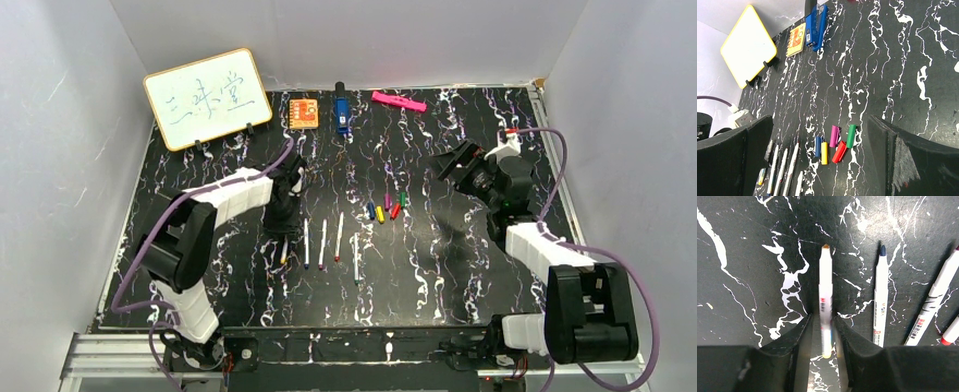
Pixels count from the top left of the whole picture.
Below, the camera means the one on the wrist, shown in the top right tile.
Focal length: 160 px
Give the horizontal offset in the image from the fingertips to the pen caps near (x=835, y=145). Measure in cm.
2 right
Looking down the gripper's axis, how far ahead of the tips is the pen caps near (x=835, y=145) (cm)? Number only.
5
